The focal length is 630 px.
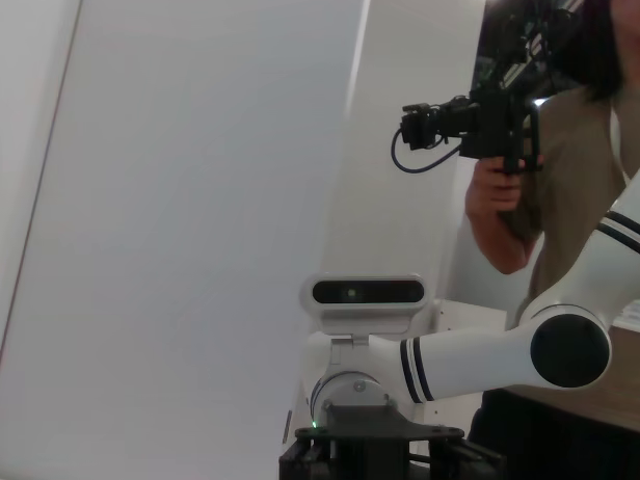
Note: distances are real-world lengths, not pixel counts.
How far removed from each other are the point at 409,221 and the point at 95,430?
115.6 cm

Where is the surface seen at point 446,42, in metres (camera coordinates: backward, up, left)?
(-1.850, 0.575, -0.366)

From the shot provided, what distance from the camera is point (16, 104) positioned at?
2.435 feet

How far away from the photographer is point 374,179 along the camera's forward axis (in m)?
1.798

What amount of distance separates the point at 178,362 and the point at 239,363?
0.254ft

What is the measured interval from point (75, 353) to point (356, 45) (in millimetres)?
536

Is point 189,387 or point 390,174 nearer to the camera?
point 189,387

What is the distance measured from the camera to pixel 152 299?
0.810 m

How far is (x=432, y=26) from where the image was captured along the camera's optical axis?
185.4cm

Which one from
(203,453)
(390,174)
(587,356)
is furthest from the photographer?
(390,174)

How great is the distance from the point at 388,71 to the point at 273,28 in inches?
41.72

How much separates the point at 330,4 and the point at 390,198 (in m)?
0.988

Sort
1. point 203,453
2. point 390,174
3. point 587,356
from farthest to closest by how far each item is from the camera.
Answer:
point 390,174
point 203,453
point 587,356

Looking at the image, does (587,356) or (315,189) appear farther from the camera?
(315,189)

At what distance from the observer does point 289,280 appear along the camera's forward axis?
81.5 cm

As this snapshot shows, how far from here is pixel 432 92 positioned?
72.15 inches

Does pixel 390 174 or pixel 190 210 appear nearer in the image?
pixel 190 210

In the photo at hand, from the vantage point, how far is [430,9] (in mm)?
1860

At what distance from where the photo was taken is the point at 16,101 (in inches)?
29.16

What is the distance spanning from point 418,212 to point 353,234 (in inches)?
7.56

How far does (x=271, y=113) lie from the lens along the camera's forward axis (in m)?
0.824

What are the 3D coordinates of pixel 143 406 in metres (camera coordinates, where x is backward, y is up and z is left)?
(-0.803, -0.211, 0.222)

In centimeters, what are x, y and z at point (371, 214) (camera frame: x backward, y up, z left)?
(-178.5, 7.2, -14.5)
